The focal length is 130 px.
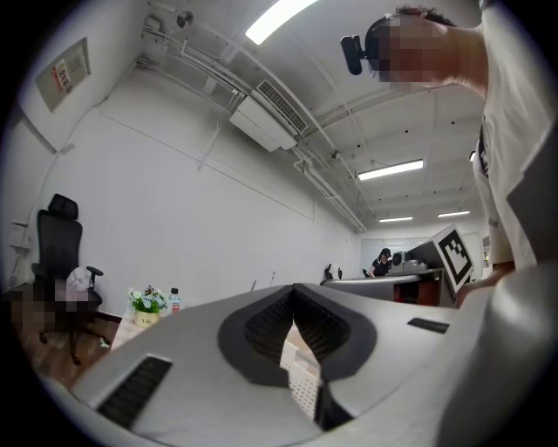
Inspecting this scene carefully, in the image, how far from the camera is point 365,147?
2.17 m

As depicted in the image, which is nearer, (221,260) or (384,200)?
(221,260)

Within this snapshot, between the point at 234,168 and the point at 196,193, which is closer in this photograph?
the point at 196,193

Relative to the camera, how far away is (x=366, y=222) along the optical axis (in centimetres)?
517.3

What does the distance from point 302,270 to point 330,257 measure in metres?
1.25

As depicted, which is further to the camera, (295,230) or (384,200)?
(384,200)

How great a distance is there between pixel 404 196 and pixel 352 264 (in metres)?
3.20

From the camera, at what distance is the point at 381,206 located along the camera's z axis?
4236 mm

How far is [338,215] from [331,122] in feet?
9.38

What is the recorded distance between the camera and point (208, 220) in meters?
1.43

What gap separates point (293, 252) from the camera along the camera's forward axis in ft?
8.03

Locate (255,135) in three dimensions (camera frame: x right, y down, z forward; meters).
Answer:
(-0.466, -1.227, 1.692)

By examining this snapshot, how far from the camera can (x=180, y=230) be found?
1173mm

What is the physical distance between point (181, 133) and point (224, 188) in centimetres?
88.9

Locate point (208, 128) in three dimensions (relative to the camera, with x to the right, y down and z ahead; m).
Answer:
(-1.061, -1.228, 1.399)

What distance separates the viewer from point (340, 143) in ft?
7.58

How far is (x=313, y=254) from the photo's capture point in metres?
2.92

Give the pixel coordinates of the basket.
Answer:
(303, 384)
